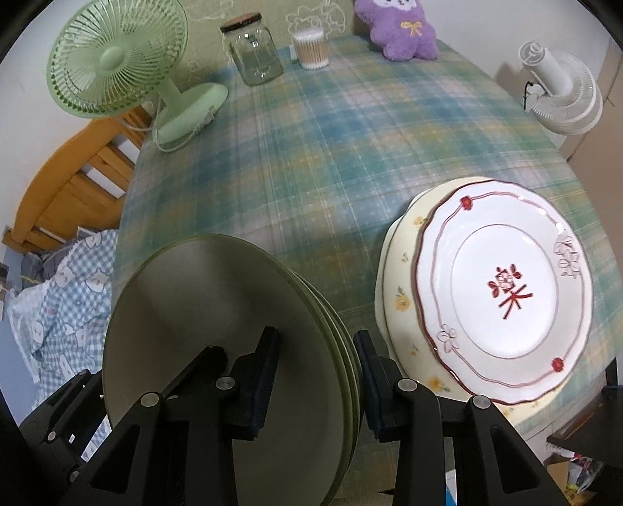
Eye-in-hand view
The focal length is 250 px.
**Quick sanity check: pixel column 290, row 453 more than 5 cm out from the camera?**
yes

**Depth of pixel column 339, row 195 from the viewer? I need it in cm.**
approx. 25.3 cm

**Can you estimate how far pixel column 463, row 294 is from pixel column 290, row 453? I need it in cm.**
approx. 16.1 cm

